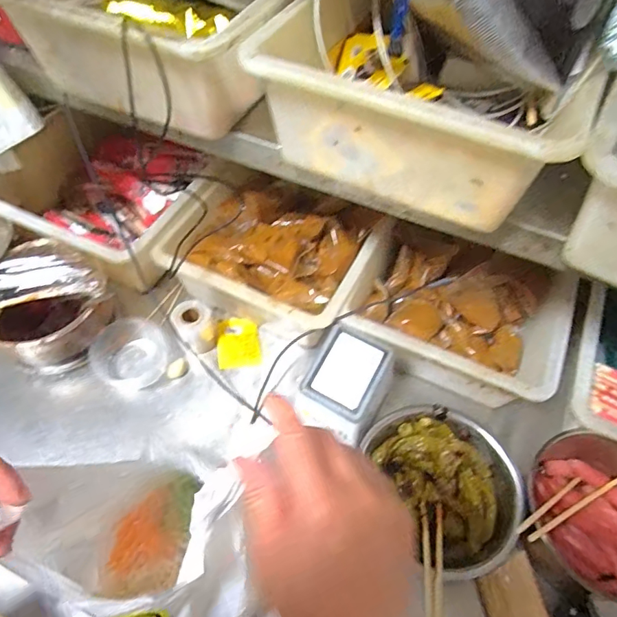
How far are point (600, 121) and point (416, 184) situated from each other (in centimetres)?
14.2

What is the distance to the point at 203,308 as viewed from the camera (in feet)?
2.157

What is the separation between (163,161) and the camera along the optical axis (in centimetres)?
87.7

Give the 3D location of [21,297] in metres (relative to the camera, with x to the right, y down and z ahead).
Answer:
(-0.376, -0.015, 0.611)

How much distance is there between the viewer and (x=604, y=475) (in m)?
0.570

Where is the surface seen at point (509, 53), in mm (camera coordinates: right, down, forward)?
(167, -212, 388)

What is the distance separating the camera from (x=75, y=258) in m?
0.650

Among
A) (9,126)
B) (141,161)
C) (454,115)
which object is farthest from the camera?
(141,161)

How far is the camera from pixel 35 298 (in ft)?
2.019

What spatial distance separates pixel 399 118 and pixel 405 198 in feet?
0.327

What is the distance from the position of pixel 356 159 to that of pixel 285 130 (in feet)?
0.234

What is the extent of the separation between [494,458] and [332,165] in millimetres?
395

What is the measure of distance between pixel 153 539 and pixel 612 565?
1.629 ft

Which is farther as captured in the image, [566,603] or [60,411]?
[60,411]

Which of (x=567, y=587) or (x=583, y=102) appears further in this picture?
(x=567, y=587)

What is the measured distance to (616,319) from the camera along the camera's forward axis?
25.79 inches

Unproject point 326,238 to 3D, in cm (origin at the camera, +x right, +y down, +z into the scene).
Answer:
(2.7, -10.2, 68.3)

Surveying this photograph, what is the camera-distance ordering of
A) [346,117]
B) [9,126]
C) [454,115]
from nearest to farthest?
[454,115], [346,117], [9,126]

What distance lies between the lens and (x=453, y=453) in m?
0.566

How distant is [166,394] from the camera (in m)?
0.651

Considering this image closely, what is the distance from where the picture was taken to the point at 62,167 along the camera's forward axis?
84.6cm

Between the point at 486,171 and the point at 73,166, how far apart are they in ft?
2.501

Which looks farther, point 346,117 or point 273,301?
point 273,301
